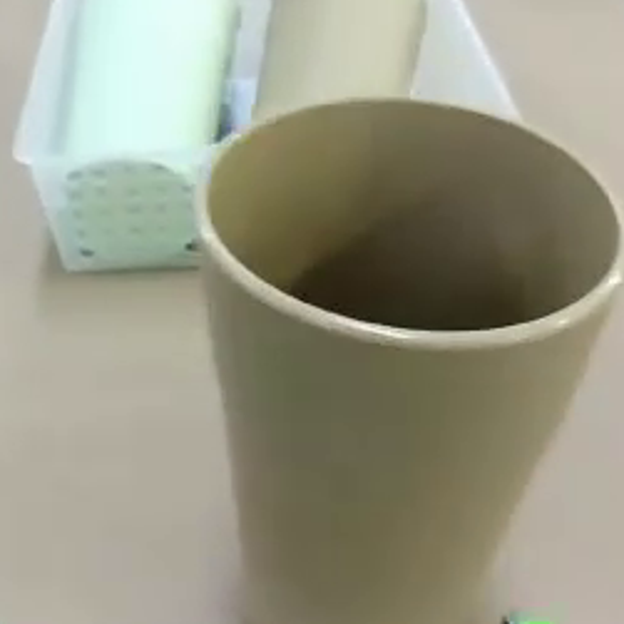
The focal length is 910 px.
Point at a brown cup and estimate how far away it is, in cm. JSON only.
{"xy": [413, 267], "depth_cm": 22.9}
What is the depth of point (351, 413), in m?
0.160
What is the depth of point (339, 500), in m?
0.182
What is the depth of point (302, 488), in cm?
18.6
